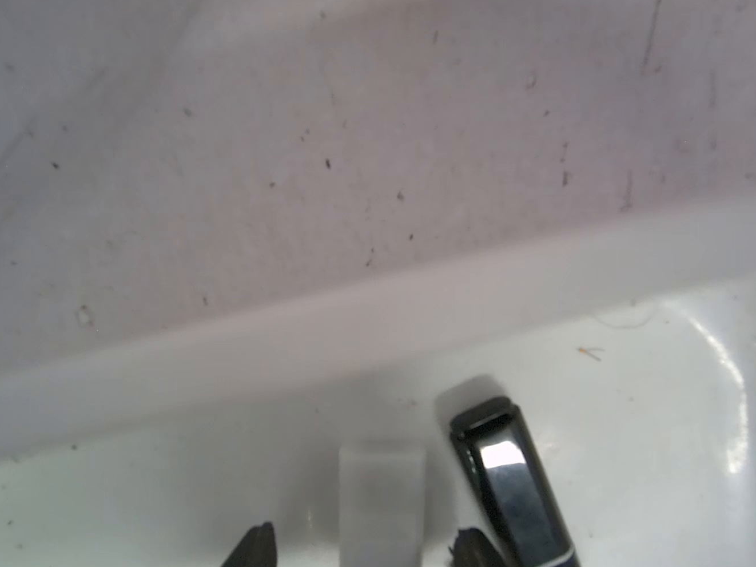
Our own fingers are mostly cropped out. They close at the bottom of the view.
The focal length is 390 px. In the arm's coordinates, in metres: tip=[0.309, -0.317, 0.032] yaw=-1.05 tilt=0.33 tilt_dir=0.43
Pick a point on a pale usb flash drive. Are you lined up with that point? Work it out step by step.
Pale usb flash drive: at (381, 523)
Going straight down, the gripper lands at: (372, 545)
Offset right in the picture ≈ 0.003 m
Offset up in the picture ≈ 0.005 m
Picture right, in the arm's axes = (cos(yaw), sin(yaw)) = (cos(-1.05), sin(-1.05)) = (0.498, -0.867)
Picture up, in the arm's axes = (-sin(yaw), cos(yaw)) = (0.867, 0.498)
Move = offset right × picture right + offset up × picture up = 0.003 × (0.498, -0.867) + 0.005 × (0.867, 0.498) = (0.006, 0.000) m
Target = tip + move = (0.309, -0.317) + (0.006, 0.000) = (0.315, -0.317) m
Distance to move = √(0.006² + 0.000²) = 0.006 m
Lined up (within 0.02 m)? 0.006 < 0.02, so yes
